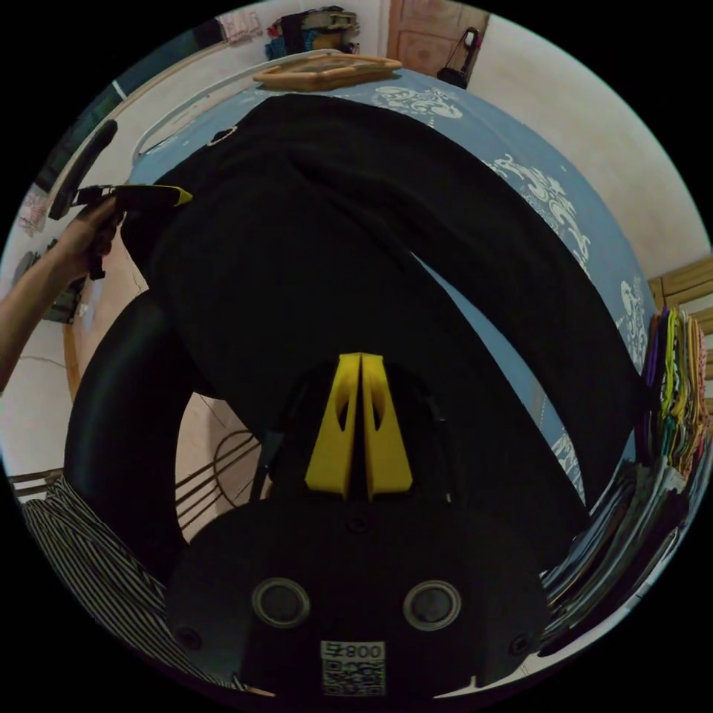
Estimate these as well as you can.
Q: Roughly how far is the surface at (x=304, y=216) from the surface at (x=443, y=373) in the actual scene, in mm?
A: Around 205 millimeters.
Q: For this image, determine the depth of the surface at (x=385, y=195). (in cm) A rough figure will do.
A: Around 18 centimeters.
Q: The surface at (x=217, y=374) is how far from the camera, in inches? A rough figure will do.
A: Around 7 inches.
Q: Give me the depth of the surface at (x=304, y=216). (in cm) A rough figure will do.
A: Around 17 centimeters.
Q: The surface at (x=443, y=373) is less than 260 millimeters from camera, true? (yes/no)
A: Yes.
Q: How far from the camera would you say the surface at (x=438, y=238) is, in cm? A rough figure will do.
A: Around 18 centimeters.
